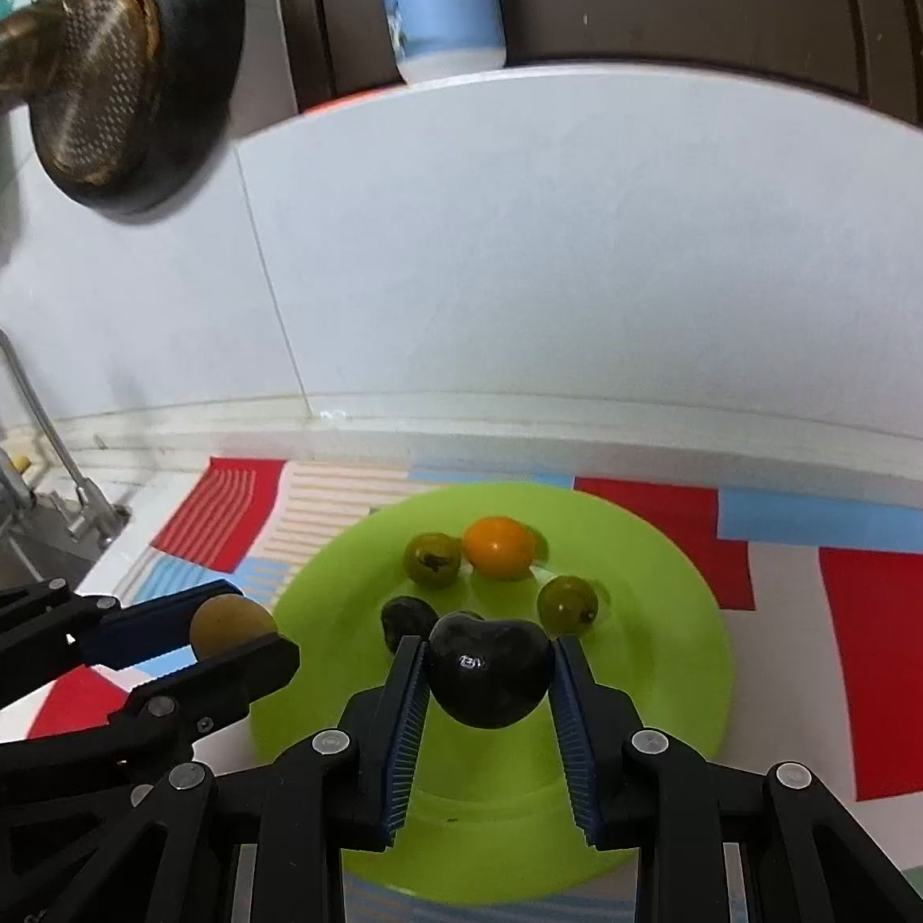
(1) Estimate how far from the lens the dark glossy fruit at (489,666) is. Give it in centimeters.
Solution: In camera coordinates, the dark glossy fruit at (489,666) has a depth of 10.5 cm.
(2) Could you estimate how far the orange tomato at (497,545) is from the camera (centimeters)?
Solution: From where the picture was taken, the orange tomato at (497,545) is about 24.1 cm away.
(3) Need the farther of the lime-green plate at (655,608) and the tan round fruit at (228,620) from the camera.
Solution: Between the lime-green plate at (655,608) and the tan round fruit at (228,620), the one lying at greater depth is the lime-green plate.
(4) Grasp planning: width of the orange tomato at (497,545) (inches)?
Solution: The width across the orange tomato at (497,545) works out to 1.5 in.
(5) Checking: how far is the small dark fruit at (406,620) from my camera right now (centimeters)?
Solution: The range from the camera to the small dark fruit at (406,620) is 21.5 cm.
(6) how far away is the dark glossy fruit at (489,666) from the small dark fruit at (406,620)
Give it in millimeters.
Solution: Taking depth into account, the small dark fruit at (406,620) and the dark glossy fruit at (489,666) are 117 mm apart.
